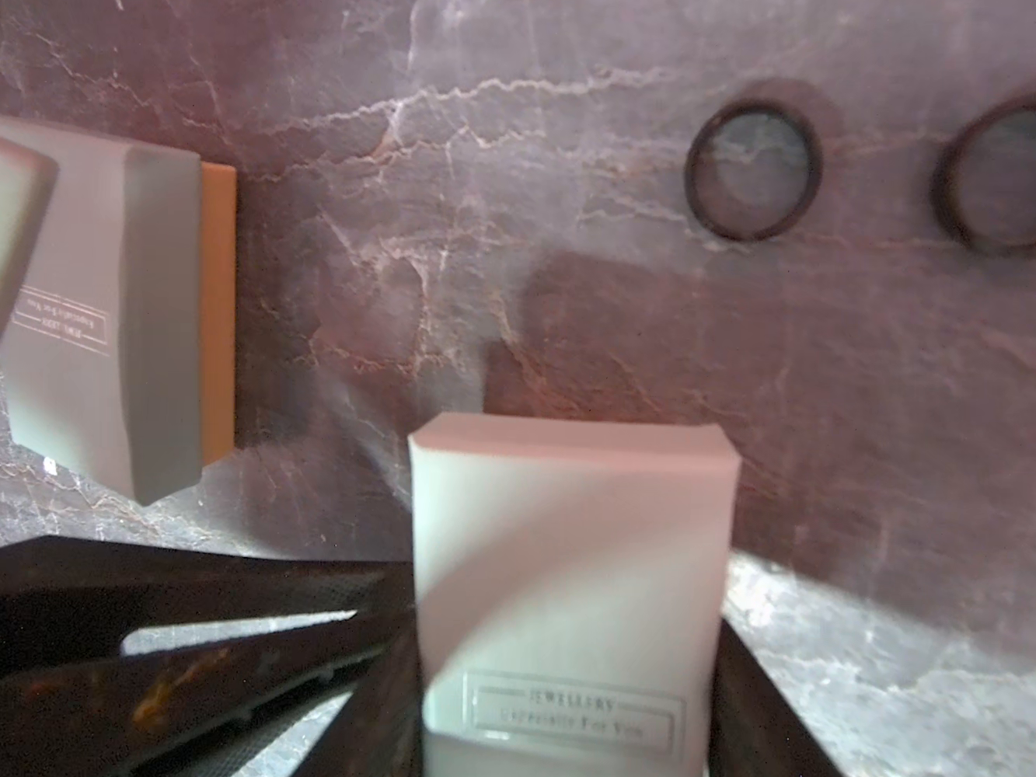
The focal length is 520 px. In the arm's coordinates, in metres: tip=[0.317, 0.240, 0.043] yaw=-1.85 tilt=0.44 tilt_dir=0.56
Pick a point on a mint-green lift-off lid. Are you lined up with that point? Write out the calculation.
Mint-green lift-off lid: pixel (570, 546)
Going straight down, the gripper lands at: (558, 654)
Offset right in the picture ≈ 0.005 m
Offset up in the picture ≈ 0.025 m
Picture right, in the arm's axes = (cos(yaw), sin(yaw)) = (cos(-1.85), sin(-1.85)) = (-0.276, -0.961)
Picture up, in the arm's axes = (-sin(yaw), cos(yaw)) = (0.961, -0.276)
Move = offset right × picture right + offset up × picture up = 0.005 × (-0.276, -0.961) + 0.025 × (0.961, -0.276) = (0.023, -0.012) m
Target = tip + move = (0.317, 0.240) + (0.023, -0.012) = (0.340, 0.228) m
Distance to move = √(0.023² + (-0.012)²) = 0.026 m
Lined up (within 0.02 m)? 0.026 ≥ 0.02, so no
